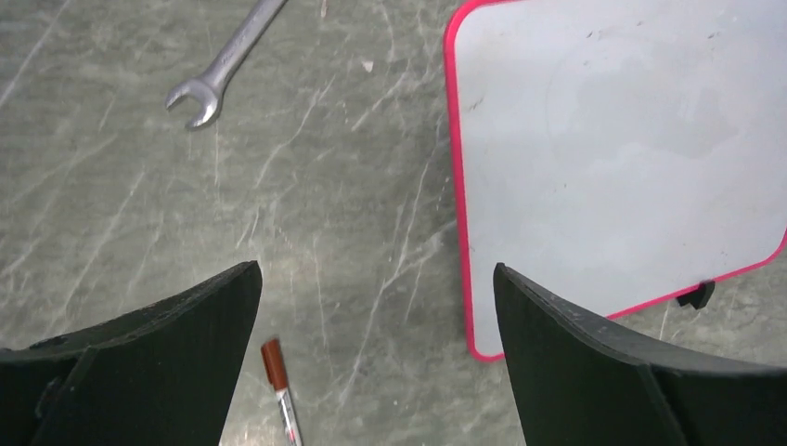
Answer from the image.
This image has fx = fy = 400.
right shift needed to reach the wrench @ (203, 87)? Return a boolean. False
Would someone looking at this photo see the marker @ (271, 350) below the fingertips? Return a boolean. True
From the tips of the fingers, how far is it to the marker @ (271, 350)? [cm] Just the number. 22.4
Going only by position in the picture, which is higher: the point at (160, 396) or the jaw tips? The jaw tips
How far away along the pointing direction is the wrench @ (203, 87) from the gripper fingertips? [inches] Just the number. 9.4
